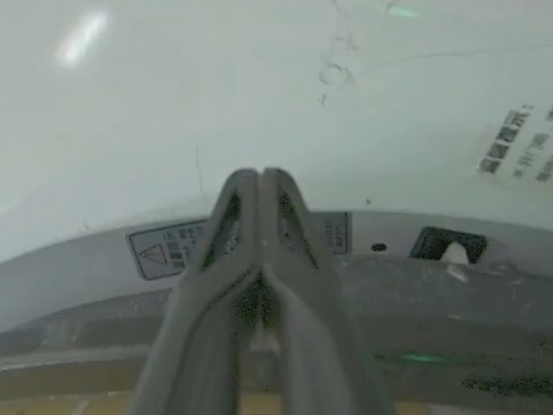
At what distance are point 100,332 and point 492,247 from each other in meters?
0.114

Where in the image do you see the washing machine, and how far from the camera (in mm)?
(96,93), 134 mm

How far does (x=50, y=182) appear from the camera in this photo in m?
0.157

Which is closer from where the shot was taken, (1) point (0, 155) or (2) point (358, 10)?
(2) point (358, 10)

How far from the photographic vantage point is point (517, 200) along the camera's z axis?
15.1cm

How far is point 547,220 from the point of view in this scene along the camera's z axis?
0.513ft

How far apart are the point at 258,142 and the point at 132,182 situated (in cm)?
4.0

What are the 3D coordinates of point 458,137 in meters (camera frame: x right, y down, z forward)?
(0.045, -0.018, 0.137)

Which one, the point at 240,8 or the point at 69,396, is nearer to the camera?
the point at 240,8

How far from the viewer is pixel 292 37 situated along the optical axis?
4.74 inches

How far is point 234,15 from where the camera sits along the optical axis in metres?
0.117

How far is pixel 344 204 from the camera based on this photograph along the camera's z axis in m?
0.156

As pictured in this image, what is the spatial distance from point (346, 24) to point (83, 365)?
113 millimetres

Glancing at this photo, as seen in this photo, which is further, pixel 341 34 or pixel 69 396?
pixel 69 396

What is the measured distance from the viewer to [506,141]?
0.138 metres

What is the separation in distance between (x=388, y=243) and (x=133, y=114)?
8.1cm

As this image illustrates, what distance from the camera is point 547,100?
0.129 meters

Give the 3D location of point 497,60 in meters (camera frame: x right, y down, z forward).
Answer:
(0.049, -0.033, 0.122)
